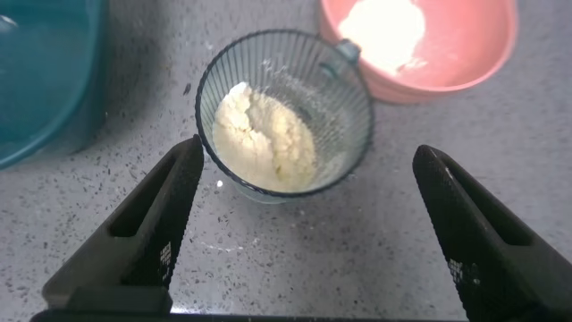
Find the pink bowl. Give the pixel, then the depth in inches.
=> x=465, y=45, 9.4 in
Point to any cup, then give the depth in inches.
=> x=335, y=107, 6.4 in
